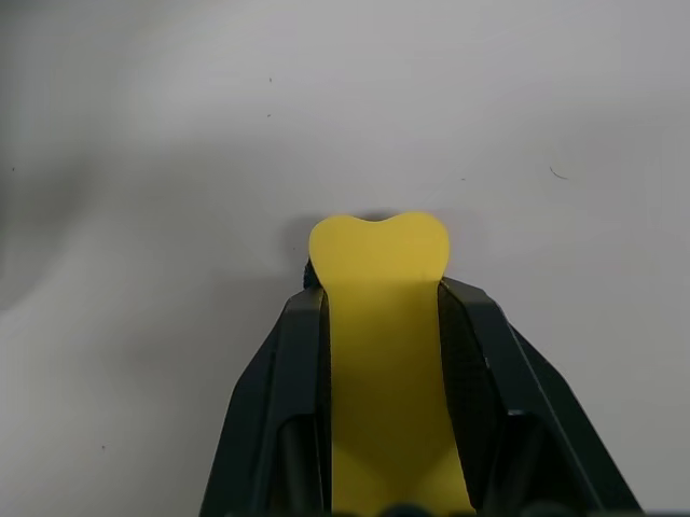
Calculate the distance from the eraser seen at <380, 269> to pixel <440, 207>.
(a) 7 cm
(b) 14 cm
(c) 2 cm
(d) 4 cm

(d)

Would you say the eraser seen at <380, 269> or pixel <293, 209> is farther from the camera?
(a) the eraser seen at <380, 269>
(b) pixel <293, 209>

(b)

how far away is pixel <539, 396> from the camera in this shot
(a) 4 cm
(b) 6 cm

(b)

